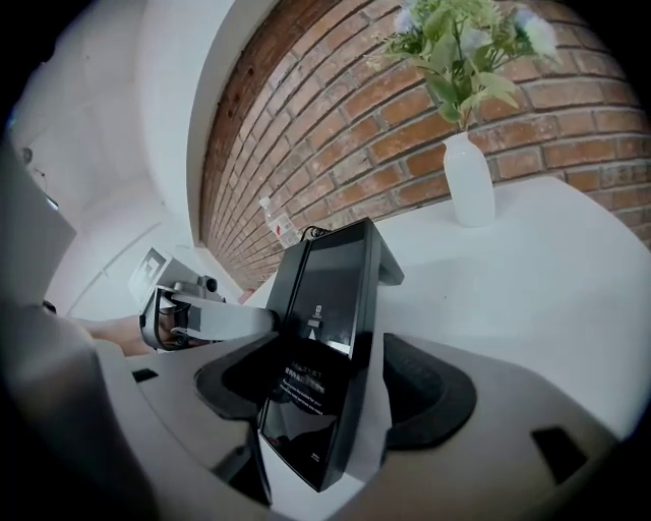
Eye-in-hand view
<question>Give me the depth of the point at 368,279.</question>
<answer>10.8 cm</answer>
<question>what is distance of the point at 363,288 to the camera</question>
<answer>10.5 cm</answer>
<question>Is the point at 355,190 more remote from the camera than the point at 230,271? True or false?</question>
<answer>false</answer>
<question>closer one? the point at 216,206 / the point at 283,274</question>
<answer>the point at 283,274</answer>
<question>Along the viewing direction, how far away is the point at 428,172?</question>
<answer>26.8 cm</answer>
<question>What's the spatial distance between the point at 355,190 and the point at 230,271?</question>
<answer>221.4 cm</answer>
